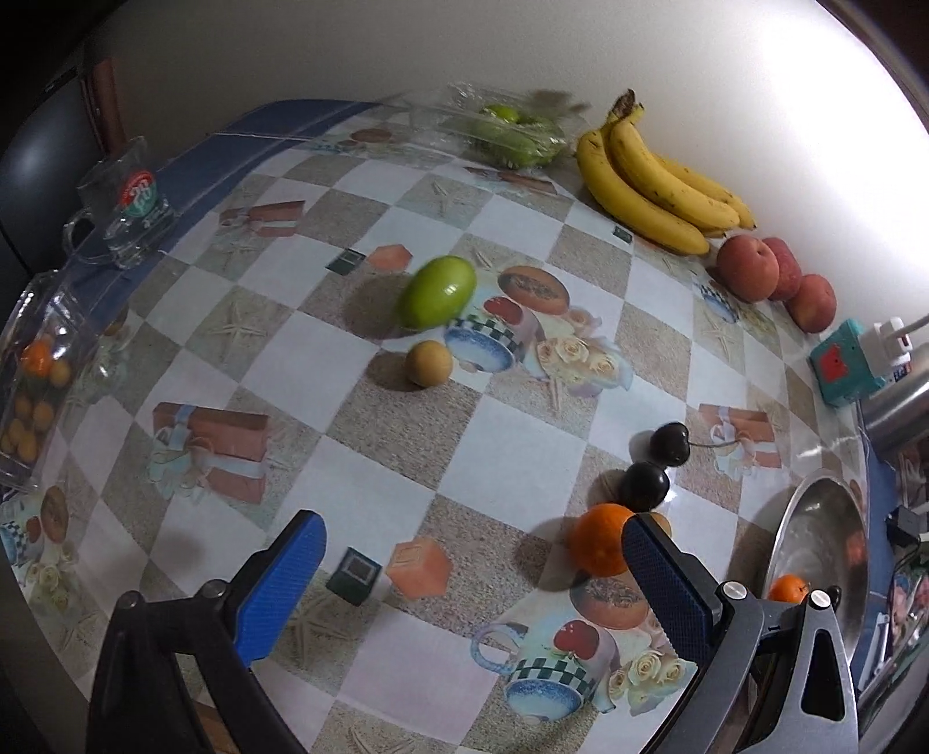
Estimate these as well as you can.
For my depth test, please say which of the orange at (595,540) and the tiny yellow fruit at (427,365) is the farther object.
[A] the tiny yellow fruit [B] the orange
A
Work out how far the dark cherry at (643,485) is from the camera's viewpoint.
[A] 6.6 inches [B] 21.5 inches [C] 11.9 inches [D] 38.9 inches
A
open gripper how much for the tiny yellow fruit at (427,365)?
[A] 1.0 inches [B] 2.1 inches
A
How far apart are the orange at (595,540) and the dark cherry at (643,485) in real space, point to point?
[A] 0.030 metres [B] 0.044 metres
B
